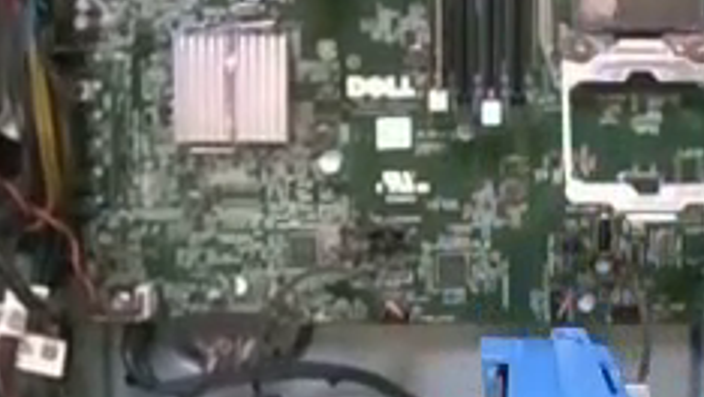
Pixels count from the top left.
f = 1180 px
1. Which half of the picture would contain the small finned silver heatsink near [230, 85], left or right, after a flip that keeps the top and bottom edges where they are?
Right
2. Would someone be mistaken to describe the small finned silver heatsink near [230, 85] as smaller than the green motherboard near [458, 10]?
No
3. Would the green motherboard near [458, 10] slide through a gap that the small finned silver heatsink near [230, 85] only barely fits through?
No
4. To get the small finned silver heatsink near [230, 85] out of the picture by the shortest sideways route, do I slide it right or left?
Left
